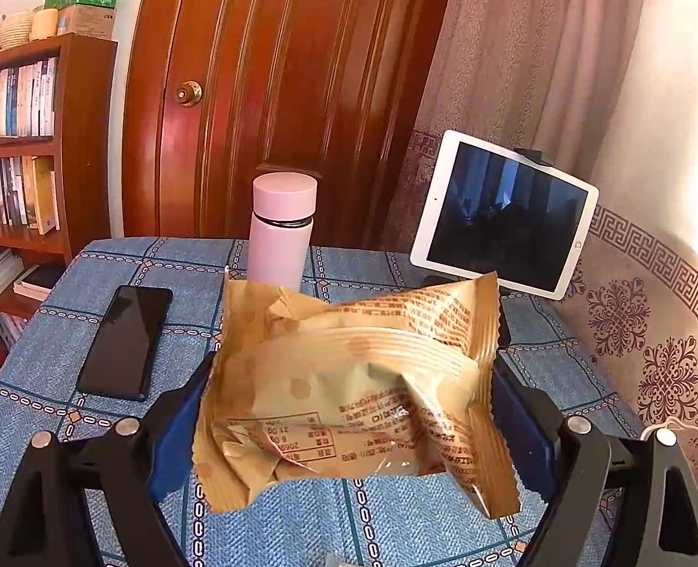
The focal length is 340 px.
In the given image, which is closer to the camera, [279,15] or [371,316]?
[371,316]

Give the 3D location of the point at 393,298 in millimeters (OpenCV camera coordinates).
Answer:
(13, 4, 97)

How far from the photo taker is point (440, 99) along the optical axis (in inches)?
24.28

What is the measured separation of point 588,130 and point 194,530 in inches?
27.47

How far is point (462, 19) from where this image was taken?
20.51 inches

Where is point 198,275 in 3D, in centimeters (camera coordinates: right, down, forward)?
(-20.0, -0.9, 42.6)

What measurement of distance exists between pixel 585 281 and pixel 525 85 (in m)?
0.372

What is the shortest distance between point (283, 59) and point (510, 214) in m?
0.705

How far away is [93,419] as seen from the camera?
0.217m

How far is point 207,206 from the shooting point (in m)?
0.910

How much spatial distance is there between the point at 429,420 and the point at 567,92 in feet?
2.046

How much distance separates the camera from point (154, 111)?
73.4 centimetres

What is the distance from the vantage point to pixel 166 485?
63 millimetres

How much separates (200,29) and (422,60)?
606mm

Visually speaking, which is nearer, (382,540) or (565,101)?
(382,540)

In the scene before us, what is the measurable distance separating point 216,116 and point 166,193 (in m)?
0.269

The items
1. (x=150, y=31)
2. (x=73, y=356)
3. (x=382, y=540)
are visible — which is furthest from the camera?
(x=150, y=31)

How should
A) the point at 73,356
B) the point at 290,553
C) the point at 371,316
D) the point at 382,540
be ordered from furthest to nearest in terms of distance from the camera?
the point at 73,356, the point at 382,540, the point at 290,553, the point at 371,316

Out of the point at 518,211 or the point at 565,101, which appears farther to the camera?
the point at 565,101

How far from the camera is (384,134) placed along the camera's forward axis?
34.35 inches

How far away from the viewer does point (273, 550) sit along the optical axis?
18.2 centimetres

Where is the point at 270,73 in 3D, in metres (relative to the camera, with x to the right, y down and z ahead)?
(-0.205, -0.537, 0.746)

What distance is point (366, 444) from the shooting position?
88 millimetres
